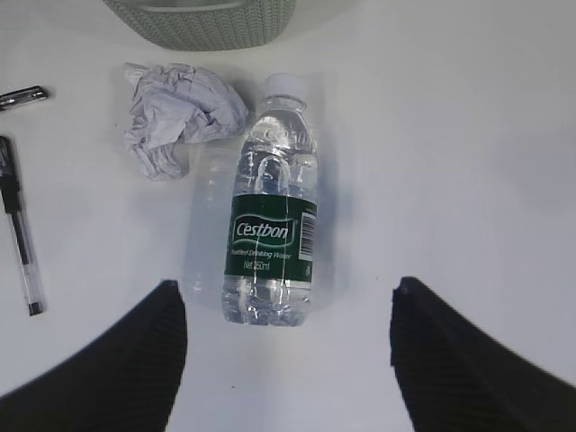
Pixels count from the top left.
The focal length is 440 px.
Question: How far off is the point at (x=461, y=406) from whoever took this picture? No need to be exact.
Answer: about 8 cm

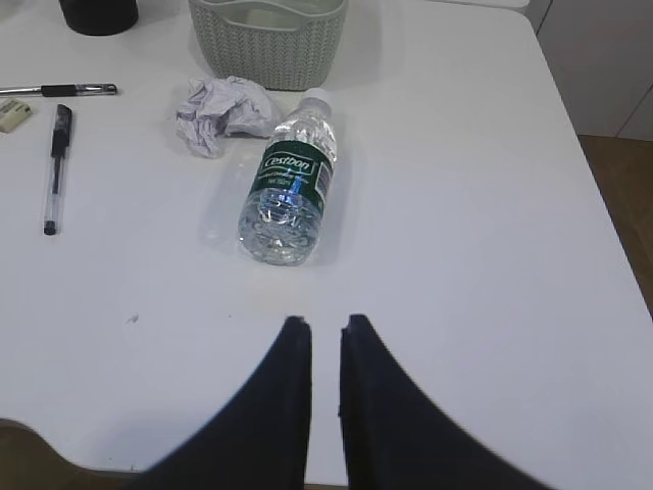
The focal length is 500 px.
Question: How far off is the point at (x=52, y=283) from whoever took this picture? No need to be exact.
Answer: about 37 cm

